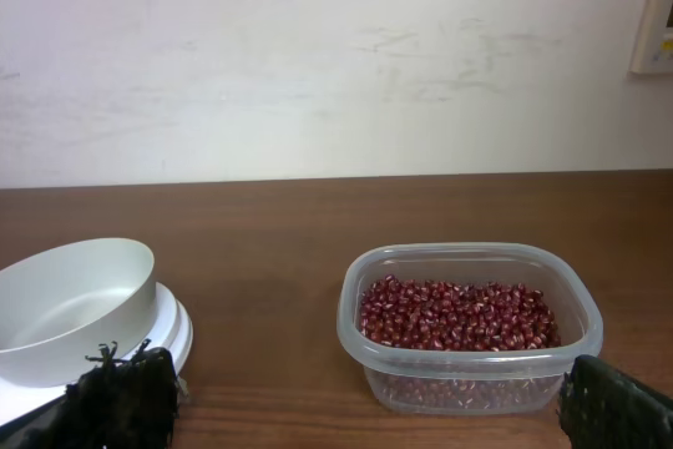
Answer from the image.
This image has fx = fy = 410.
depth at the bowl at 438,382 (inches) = 9
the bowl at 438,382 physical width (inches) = 6
